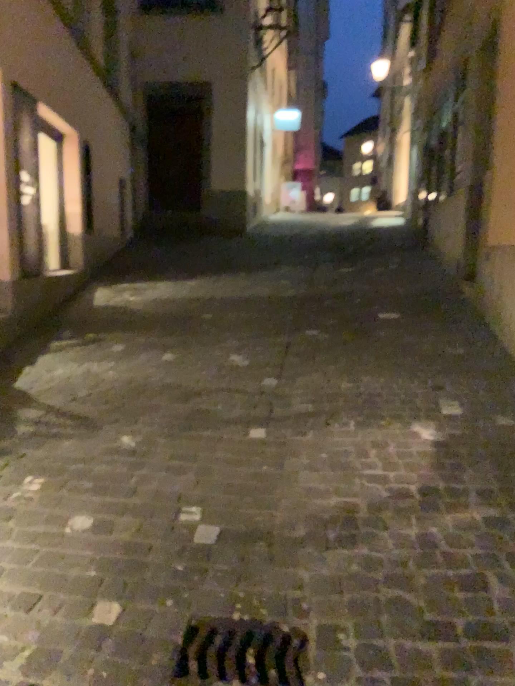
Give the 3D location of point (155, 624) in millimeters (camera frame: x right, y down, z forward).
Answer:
(-302, 866, 1724)

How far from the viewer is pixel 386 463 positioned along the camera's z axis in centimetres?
261

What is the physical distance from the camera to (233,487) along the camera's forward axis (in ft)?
8.07

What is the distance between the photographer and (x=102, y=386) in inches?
137

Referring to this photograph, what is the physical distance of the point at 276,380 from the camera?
3.65 m

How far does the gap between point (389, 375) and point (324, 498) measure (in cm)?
151

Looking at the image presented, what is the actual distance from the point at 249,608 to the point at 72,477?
3.48ft

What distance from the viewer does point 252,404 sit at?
3.31 m

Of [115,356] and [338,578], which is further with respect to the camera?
[115,356]

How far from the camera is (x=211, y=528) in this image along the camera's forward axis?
219 centimetres

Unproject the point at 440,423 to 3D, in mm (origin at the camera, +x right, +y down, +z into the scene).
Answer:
(950, 456, 2982)

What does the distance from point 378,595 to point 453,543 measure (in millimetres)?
393

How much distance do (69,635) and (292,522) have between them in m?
0.89

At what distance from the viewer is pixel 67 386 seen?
3.47m

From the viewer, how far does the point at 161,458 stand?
8.81ft

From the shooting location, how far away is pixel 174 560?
2.00m

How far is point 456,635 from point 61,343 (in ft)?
11.2

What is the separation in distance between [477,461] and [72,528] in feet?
5.74

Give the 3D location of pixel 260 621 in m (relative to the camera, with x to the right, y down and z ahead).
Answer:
(0.01, 0.88, 1.77)
